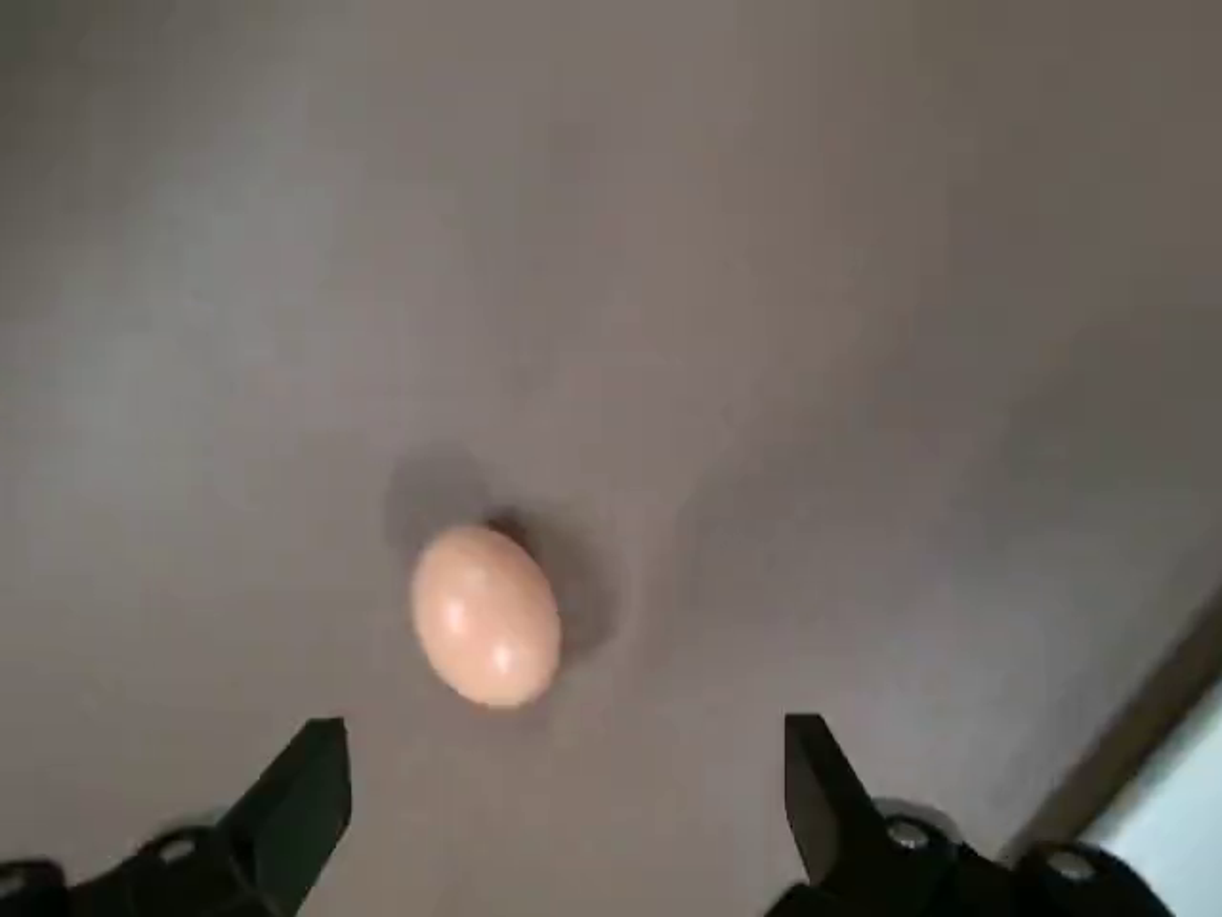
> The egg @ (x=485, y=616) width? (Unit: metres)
0.045 m
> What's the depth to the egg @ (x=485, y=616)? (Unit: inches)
8.6 in
